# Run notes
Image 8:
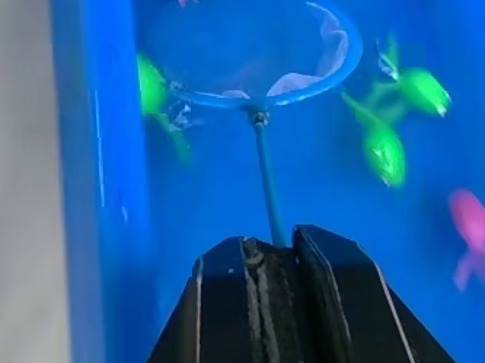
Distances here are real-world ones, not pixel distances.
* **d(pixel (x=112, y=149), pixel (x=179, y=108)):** 0.068 meters
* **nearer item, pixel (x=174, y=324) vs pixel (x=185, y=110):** pixel (x=174, y=324)
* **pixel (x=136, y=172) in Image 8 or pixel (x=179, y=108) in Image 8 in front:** pixel (x=136, y=172) in Image 8
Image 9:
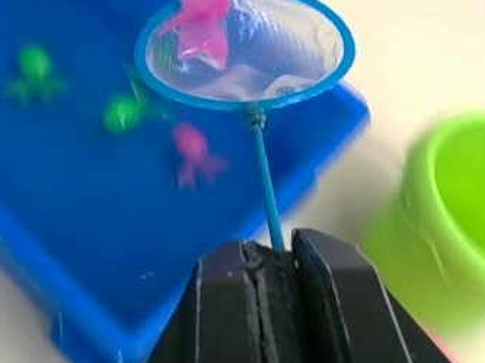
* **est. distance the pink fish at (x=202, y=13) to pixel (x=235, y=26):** 0.014 meters
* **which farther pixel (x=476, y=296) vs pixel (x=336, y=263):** pixel (x=476, y=296)
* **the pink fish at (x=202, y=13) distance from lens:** 0.206 meters
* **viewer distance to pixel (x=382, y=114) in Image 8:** 0.222 meters
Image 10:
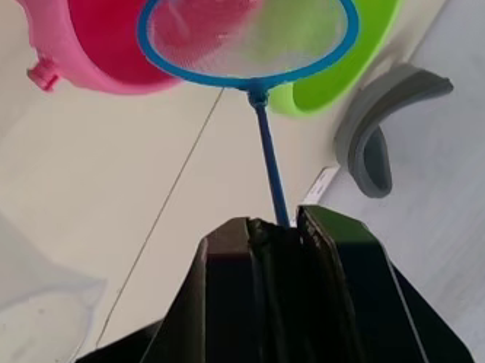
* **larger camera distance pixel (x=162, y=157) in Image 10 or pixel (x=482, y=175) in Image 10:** pixel (x=482, y=175) in Image 10
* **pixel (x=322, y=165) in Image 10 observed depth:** 0.628 meters
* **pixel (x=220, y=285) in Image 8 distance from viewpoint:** 0.070 meters
